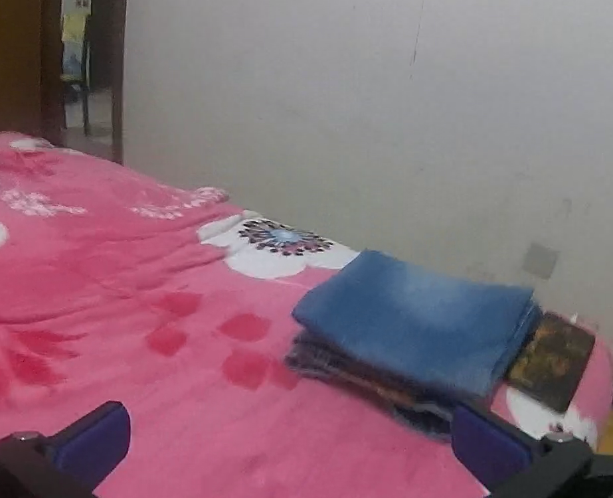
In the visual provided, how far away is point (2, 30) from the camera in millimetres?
1795

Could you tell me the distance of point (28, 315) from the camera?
1.408 ft

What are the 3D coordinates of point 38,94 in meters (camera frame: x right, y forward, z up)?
(-1.336, 2.164, 0.807)

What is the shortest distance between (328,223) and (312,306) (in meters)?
1.111

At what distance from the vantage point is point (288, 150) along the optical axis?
1498mm

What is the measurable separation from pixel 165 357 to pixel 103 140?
110.71 inches

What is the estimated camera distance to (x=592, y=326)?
1134 mm

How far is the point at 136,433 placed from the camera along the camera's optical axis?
329mm

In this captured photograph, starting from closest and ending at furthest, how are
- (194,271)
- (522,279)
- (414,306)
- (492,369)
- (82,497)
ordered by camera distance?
(82,497), (492,369), (414,306), (194,271), (522,279)

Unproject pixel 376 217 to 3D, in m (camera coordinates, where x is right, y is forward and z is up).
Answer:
(0.198, 1.406, 0.091)

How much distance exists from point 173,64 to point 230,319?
1.439m

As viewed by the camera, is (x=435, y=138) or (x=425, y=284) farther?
(x=435, y=138)

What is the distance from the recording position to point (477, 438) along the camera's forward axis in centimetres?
11.7

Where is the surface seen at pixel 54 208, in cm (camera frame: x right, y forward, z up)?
(-37.5, 67.5, 6.6)

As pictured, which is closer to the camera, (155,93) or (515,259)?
(515,259)

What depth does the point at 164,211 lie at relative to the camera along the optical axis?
697 millimetres

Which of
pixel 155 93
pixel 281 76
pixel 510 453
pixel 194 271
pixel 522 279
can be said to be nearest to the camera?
pixel 510 453

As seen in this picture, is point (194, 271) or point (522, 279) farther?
point (522, 279)

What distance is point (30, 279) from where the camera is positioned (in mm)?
492

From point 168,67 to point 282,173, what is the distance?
0.612 meters

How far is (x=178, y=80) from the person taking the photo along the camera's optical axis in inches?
65.12

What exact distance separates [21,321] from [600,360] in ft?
2.039

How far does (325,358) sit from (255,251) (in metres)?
0.233
